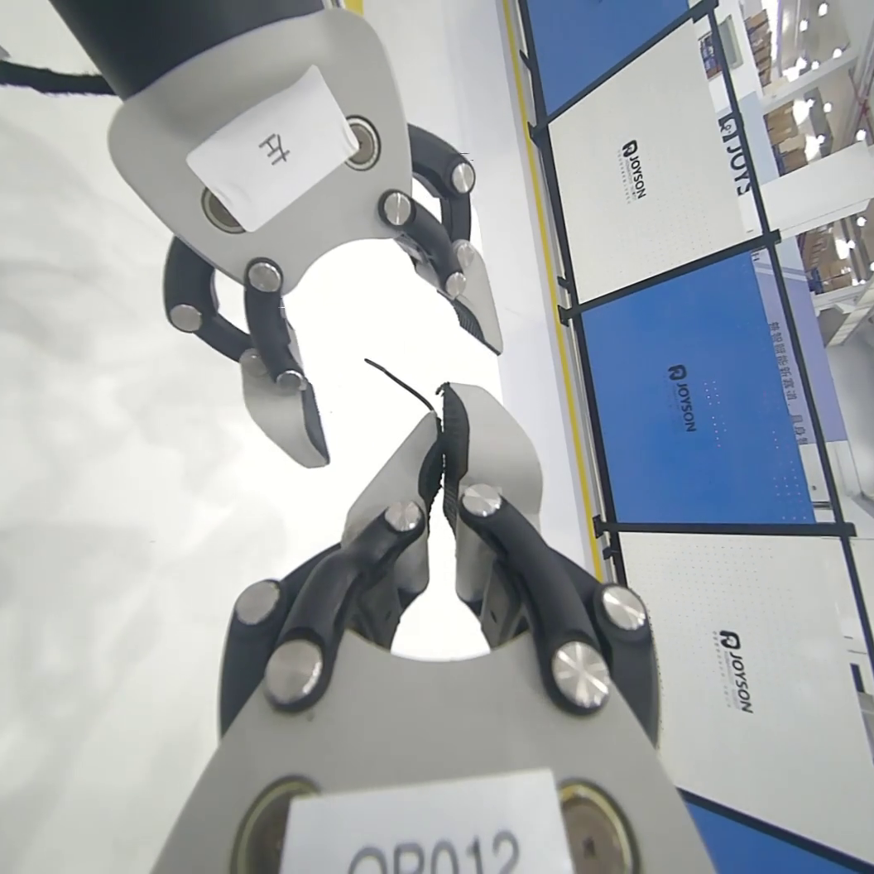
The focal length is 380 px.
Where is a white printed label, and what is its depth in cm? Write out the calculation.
Position in the image: (295, 137)
Edge pixels: (216, 196), (337, 104)
Size in pixels = sqrt((337 - 216)^2 + (196 - 104)^2) = 152 px
Real size: about 3.8 cm
Distance from the camera = focal length * real size / size in pixels = 380 * 3.8 / 152 = 9.5 cm
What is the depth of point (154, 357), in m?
0.25
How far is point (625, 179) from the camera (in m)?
2.23
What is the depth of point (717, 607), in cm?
173.1
